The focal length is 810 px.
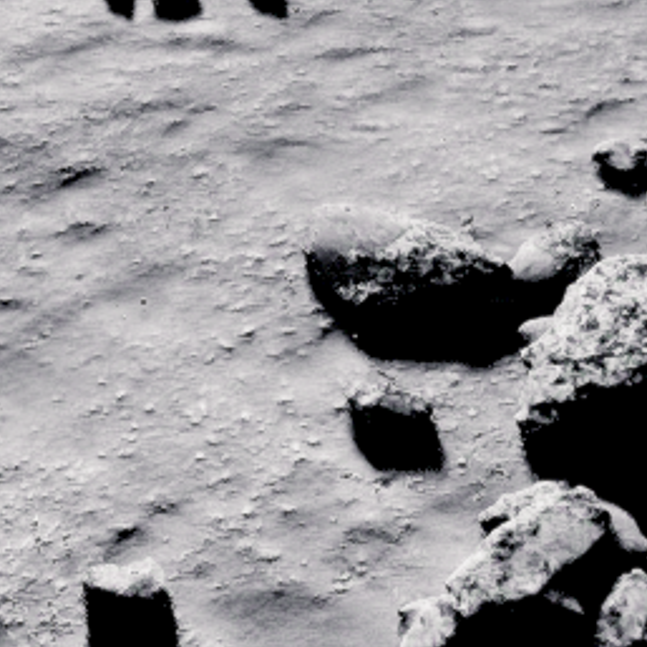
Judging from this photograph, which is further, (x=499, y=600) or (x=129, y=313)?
(x=129, y=313)

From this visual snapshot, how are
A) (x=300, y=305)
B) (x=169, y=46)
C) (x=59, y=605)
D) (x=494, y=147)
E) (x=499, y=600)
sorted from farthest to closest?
(x=169, y=46) → (x=494, y=147) → (x=300, y=305) → (x=59, y=605) → (x=499, y=600)

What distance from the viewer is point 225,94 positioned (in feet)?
35.5

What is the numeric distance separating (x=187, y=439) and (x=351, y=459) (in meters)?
1.44

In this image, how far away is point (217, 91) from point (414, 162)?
2.95m

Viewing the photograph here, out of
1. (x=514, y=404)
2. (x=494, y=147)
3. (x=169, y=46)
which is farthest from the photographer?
(x=169, y=46)

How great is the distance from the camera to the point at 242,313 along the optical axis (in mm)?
7972

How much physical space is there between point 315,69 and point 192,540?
22.7 ft

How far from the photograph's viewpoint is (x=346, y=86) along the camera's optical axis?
10704mm

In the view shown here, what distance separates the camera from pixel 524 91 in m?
10.3

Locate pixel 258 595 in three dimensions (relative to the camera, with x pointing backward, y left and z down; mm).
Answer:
(-5805, 499, 2062)

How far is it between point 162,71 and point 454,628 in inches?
340

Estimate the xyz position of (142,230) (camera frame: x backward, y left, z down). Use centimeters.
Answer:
(-905, 204, -97)

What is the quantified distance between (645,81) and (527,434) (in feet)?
17.7

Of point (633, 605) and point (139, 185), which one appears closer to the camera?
point (633, 605)

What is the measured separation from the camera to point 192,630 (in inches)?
222

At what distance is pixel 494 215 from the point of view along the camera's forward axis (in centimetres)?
878

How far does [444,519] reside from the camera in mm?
6199

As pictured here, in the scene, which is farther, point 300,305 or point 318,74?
point 318,74

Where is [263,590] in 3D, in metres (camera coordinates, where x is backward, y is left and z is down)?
(-5.83, 0.46, 2.03)

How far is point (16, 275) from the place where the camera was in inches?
341

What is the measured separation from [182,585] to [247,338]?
261cm

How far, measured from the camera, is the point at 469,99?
10.3 m
